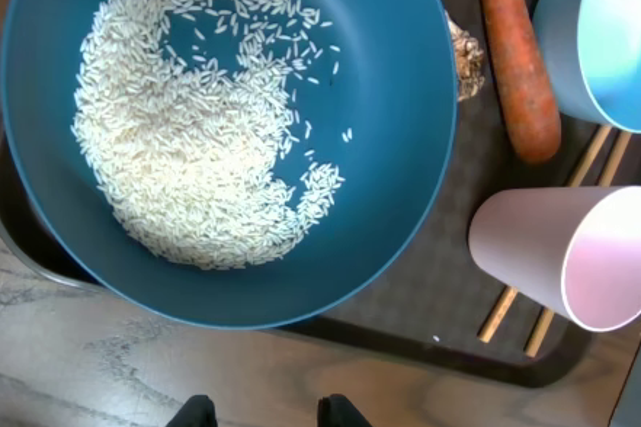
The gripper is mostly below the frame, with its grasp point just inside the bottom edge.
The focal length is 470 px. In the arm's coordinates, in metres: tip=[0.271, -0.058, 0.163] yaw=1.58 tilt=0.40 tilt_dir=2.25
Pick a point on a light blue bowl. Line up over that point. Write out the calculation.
Light blue bowl: pixel (634, 42)
Where the gripper would land: (169, 254)
Error right in the image ~ 0.299 m
Error up in the image ~ 0.125 m
Image right, in the arm's axes = (cos(yaw), sin(yaw)) = (cos(1.58), sin(1.58)) = (-0.009, 1.000)
Image up, in the arm's axes = (-sin(yaw), cos(yaw)) = (-1.000, -0.009)
Move = error right * image right + error up * image up = 0.299 * (-0.009, 1.000) + 0.125 * (-1.000, -0.009) = (-0.128, 0.298) m
New position = tip + move = (0.271, -0.058) + (-0.128, 0.298) = (0.143, 0.240) m
Length of the move = sqrt((-0.128)**2 + 0.298**2) = 0.324 m
Lined up to begin with (within 0.02 m)? 0.324 >= 0.02, so no
